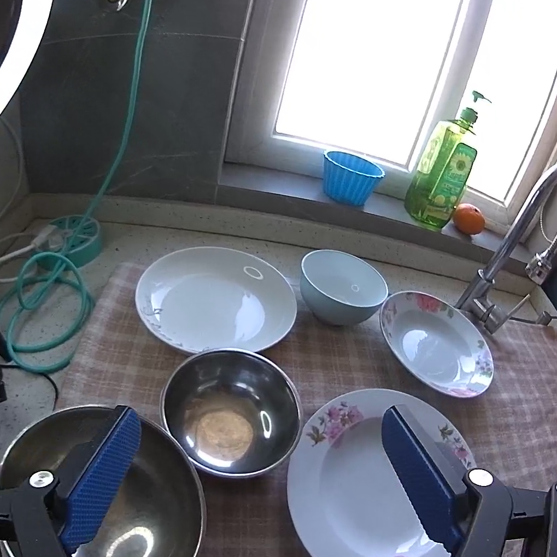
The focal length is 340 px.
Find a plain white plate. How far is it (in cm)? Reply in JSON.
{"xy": [212, 299], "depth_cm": 40.3}
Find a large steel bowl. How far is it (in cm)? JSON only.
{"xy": [153, 509], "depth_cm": 19.6}
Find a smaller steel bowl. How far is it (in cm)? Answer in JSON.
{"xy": [232, 411], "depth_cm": 28.8}
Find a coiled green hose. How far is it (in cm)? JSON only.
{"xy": [48, 302], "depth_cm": 38.6}
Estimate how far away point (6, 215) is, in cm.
42.2
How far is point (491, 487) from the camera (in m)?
0.061
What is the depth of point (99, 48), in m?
0.326
